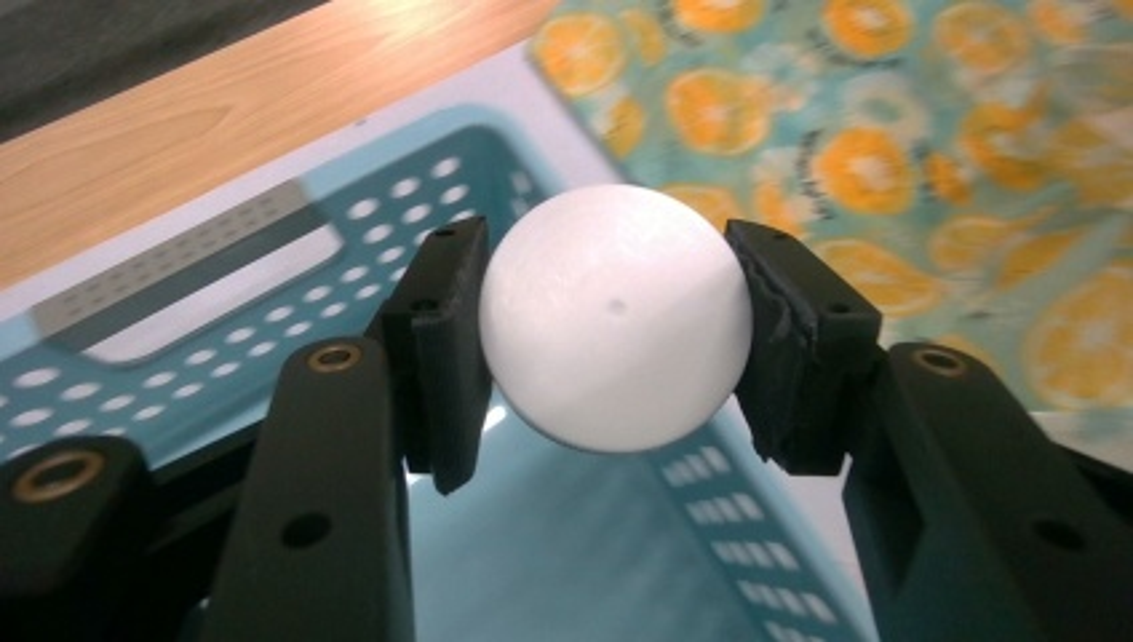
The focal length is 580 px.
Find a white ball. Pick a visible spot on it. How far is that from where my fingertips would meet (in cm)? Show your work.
Where the fingertips would meet: at (592, 295), depth ≈ 10.8 cm
White ball: at (615, 303), depth ≈ 8.2 cm
Forward = object depth − fingertip depth = 8.2 − 10.8 = -2.6 cm
Right of the fingertips ≈ 0.2 cm
Down from the fingertips ≈ 0.2 cm
Distance = √(forward² + right² + down²) = √((-2.6)² + 0.2² + 0.2²) = 2.6 cm
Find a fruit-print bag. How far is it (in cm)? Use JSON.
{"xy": [901, 127], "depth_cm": 28.1}
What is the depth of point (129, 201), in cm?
28.0
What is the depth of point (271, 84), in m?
0.306
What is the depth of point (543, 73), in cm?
28.5
